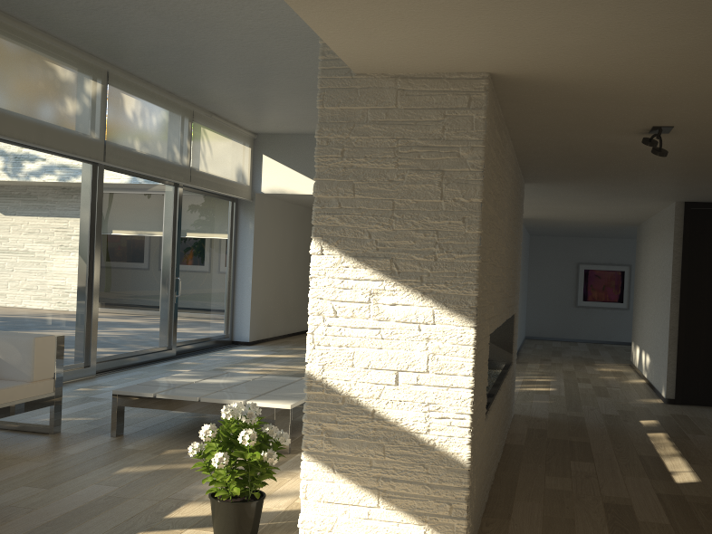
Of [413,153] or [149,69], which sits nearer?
[413,153]

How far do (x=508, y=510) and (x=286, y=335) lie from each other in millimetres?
9393

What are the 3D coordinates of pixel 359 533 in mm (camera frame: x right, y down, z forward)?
(13, 1082, 3238)

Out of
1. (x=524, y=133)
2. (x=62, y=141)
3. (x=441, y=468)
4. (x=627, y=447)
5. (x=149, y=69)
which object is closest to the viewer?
(x=441, y=468)

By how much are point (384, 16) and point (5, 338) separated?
11.9ft

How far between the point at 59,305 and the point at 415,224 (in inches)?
201

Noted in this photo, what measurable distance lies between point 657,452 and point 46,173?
5.47 meters

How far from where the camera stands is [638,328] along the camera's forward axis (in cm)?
1047

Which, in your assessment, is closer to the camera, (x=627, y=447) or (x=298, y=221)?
(x=627, y=447)

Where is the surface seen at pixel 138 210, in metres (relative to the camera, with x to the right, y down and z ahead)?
(-2.37, -0.62, 8.83)

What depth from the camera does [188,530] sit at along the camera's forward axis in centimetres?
347

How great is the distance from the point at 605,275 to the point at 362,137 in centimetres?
1236

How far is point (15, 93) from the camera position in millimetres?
6572

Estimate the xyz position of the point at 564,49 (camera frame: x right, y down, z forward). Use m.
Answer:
(0.72, -0.75, 2.78)

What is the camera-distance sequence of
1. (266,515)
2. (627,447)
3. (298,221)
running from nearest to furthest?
(266,515)
(627,447)
(298,221)

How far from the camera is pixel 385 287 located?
127 inches

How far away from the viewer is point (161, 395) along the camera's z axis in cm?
517

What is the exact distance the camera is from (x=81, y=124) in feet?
24.5

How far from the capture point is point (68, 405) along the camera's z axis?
6.29 meters

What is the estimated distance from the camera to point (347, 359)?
3259mm

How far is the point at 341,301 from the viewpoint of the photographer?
328 cm

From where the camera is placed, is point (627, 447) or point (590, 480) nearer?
point (590, 480)

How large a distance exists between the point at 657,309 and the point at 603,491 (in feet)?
15.5
